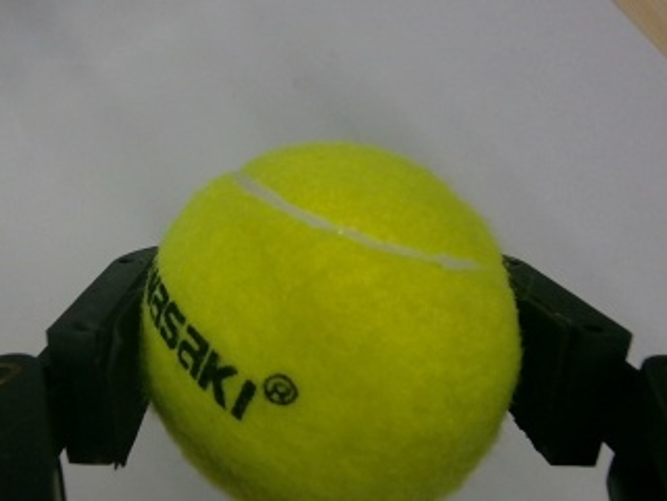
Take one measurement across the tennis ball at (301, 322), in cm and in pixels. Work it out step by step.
True size ≈ 5.8 cm
Edge pixels: (144, 322), (515, 322)
Size in pixels = 515 − 144 = 371 px
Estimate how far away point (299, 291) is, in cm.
6.0
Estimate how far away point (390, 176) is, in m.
0.071
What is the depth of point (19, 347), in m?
0.160
